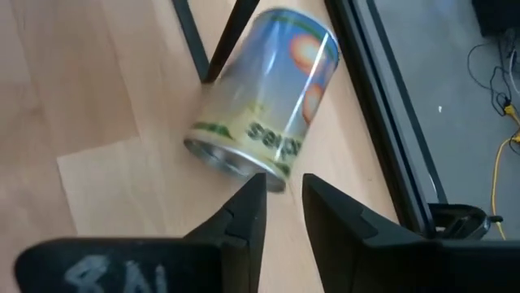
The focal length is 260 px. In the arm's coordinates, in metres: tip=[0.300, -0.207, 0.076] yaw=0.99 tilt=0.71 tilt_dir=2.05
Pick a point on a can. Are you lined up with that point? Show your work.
Can: at (248, 130)
Going straight down, the gripper lands at: (225, 199)
Offset right in the picture ≈ -0.006 m (measured in the arm's xy plane; from this camera angle, the point appears right of the landing spot)
Offset up in the picture ≈ 0.032 m
Picture right, in the arm's axes = (cos(yaw), sin(yaw)) = (cos(0.99), sin(0.99)) = (0.549, 0.836)
Picture up, in the arm's axes = (-sin(yaw), cos(yaw)) = (-0.836, 0.549)
Move = offset right * picture right + offset up * picture up = -0.006 * (0.549, 0.836) + 0.032 * (-0.836, 0.549) = (-0.030, 0.013) m
Target = tip + move = (0.300, -0.207) + (-0.030, 0.013) = (0.270, -0.194) m
Length of the move = sqrt((-0.030)^2 + 0.013^2) = 0.033 m
Lined up (within 0.02 m)? 0.033 >= 0.02, so no
